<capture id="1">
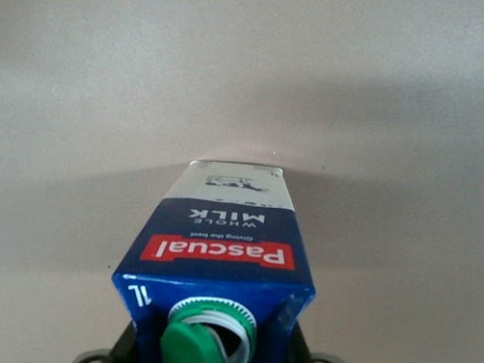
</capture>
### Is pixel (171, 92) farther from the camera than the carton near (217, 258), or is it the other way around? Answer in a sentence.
Ranking pixel (171, 92) and the carton near (217, 258) by depth, the farther comes out as pixel (171, 92).

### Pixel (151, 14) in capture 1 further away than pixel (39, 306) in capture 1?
No

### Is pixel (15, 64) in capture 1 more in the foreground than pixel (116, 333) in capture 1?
Yes

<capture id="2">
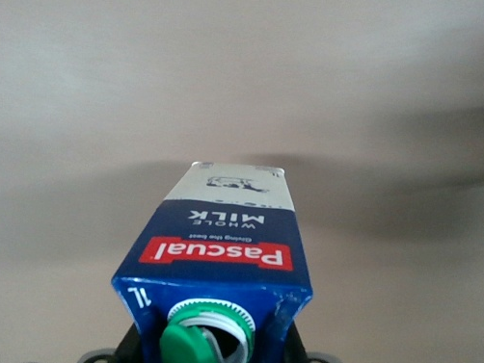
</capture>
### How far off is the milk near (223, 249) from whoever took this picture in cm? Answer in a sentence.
From where the picture was taken, the milk near (223, 249) is about 13.4 cm away.

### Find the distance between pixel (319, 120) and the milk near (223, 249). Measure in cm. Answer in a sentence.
Pixel (319, 120) and the milk near (223, 249) are 29.7 cm apart.

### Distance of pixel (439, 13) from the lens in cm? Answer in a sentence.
The image puts pixel (439, 13) at a depth of 38.2 cm.

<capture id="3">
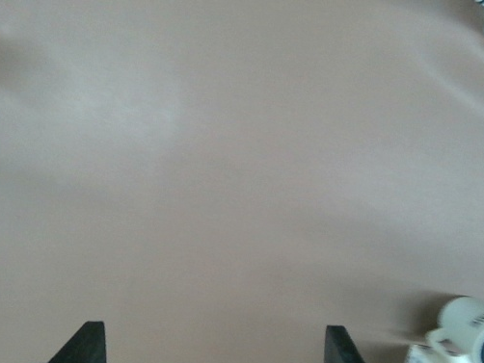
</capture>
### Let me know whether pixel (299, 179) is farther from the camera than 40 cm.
Yes

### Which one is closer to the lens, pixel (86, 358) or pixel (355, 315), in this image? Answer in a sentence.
Comparing pixel (86, 358) with pixel (355, 315), the nearer to the camera is pixel (86, 358).

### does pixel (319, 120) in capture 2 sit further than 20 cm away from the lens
Yes

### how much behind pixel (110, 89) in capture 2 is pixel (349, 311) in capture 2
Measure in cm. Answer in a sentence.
Along the optical axis, pixel (349, 311) in capture 2 is offset behind pixel (110, 89) in capture 2 by 6.2 cm.

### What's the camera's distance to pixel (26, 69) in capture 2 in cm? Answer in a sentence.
Seen from the camera, pixel (26, 69) in capture 2 lies at a depth of 38.6 cm.

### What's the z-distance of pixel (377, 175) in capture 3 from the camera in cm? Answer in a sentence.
Pixel (377, 175) in capture 3 appears at a camera distance of 54.5 cm.

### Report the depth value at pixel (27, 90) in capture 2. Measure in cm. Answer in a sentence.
The z-distance from the camera to pixel (27, 90) in capture 2 is 39.0 cm.

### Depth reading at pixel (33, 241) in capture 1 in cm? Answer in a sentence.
As far as I can tell, pixel (33, 241) in capture 1 is 31.6 cm from the camera.

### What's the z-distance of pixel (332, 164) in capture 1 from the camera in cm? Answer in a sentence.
The depth of pixel (332, 164) in capture 1 is 29.9 cm.

